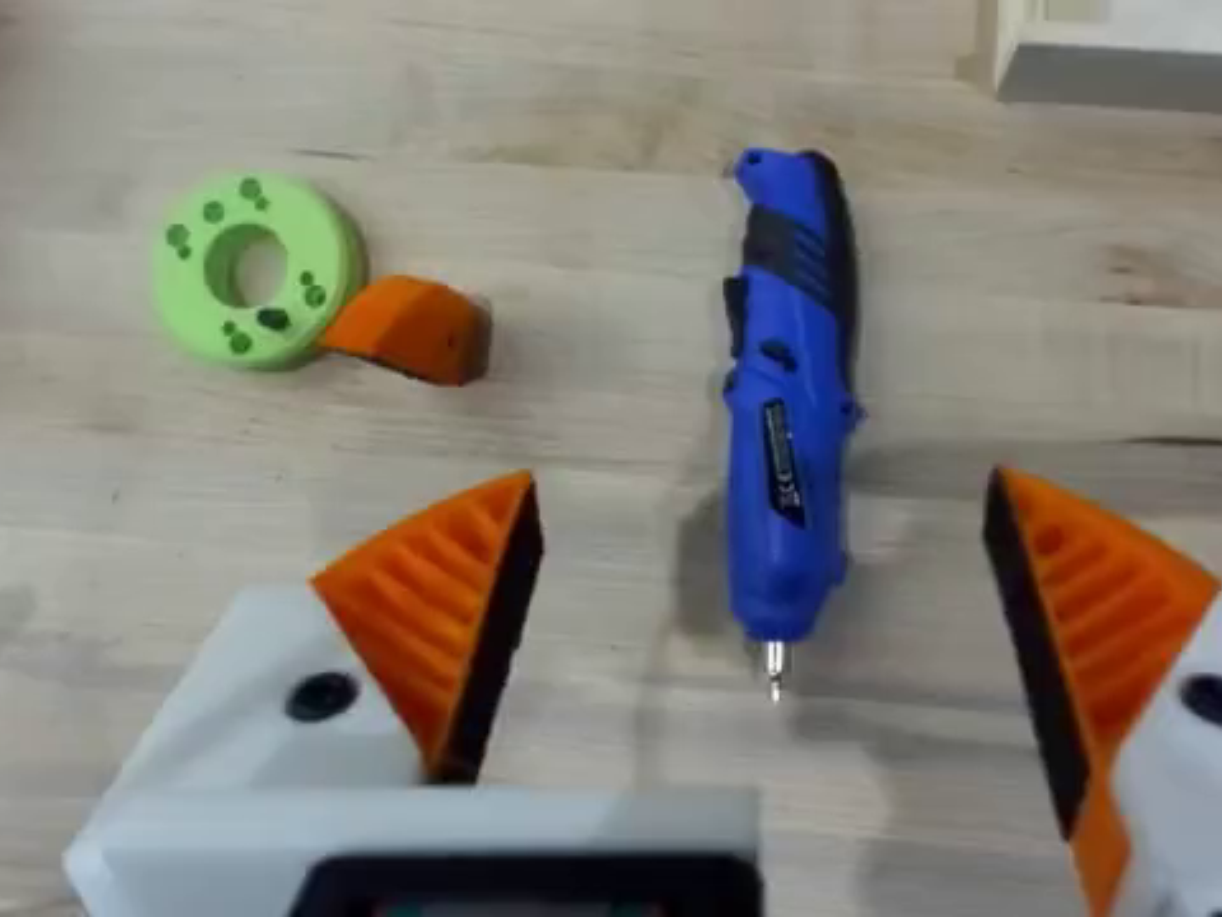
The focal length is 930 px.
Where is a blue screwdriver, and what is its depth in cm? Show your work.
Pixel: (787, 406)
Opposite edges: (788, 150), (796, 639)
Size in pixels = √((796 − 788)² + (639 − 150)²) = 489 px
True size ≈ 20.0 cm
Depth = focal length × true size / size in pixels = 930 × 20.0 / 489 = 38.0 cm
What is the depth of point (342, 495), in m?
0.42
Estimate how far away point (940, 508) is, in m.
0.41
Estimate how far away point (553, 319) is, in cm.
42.1
